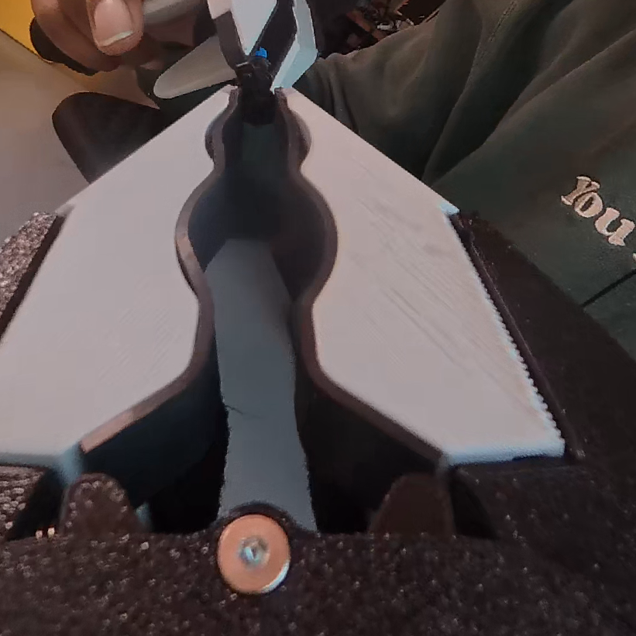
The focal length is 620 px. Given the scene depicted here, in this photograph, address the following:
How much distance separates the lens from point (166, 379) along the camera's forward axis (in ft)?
0.241

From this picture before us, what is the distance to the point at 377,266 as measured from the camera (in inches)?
3.48

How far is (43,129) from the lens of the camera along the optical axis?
1.153 feet

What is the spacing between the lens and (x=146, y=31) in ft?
0.736

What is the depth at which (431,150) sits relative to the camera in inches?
16.28

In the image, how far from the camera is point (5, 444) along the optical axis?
0.221 feet

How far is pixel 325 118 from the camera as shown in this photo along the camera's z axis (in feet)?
0.376

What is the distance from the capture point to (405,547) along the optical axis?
0.197 ft
